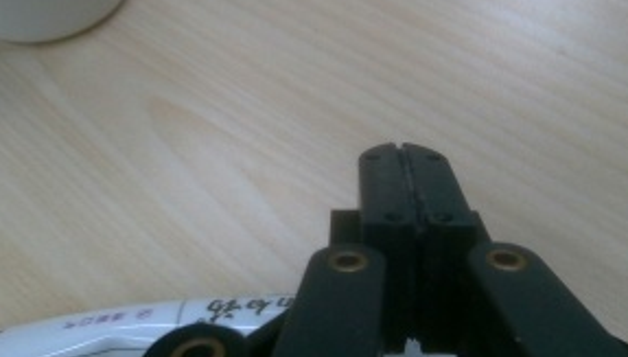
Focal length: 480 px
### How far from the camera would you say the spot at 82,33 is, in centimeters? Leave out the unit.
19.9

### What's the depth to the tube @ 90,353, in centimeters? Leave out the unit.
11.0

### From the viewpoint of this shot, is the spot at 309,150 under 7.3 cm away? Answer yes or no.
no

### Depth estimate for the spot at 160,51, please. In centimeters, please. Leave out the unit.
19.2

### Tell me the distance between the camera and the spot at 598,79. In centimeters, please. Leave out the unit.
17.4

